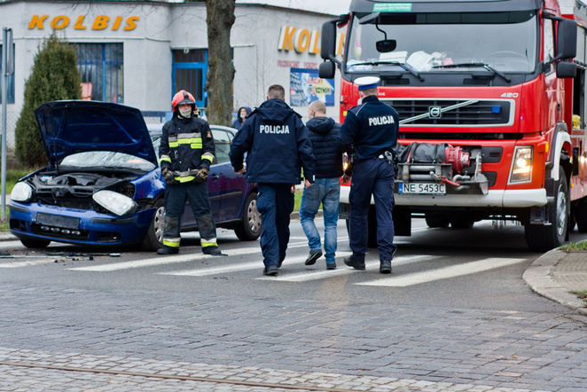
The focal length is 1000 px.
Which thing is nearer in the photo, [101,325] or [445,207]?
[101,325]

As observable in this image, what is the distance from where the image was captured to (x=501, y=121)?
11.4m

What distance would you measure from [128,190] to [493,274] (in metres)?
4.46

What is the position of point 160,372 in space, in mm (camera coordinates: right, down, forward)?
(-769, 1014, 5813)

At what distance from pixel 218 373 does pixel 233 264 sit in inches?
209

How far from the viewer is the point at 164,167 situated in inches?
460

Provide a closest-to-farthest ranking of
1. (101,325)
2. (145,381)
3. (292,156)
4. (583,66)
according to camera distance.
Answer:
(145,381) < (101,325) < (292,156) < (583,66)

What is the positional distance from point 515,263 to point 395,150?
197 cm

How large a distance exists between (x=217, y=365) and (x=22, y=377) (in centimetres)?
111

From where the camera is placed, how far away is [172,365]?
5972 mm

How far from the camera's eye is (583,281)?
914 centimetres

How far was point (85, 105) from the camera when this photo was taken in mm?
12151

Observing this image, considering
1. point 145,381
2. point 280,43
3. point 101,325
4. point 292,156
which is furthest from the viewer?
point 280,43

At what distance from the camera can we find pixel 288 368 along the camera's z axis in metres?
5.92

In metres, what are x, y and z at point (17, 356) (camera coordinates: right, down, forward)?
(-1.69, 0.99, 6.19)

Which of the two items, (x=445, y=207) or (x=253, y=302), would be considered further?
(x=445, y=207)

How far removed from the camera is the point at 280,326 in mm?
7227

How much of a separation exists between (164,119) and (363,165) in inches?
689

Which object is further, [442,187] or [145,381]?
[442,187]

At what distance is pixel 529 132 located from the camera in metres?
11.5

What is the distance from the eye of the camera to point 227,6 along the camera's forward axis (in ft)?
67.2

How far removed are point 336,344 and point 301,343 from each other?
24 centimetres

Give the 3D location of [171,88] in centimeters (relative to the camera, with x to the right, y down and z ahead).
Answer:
(-443, -391, 3649)
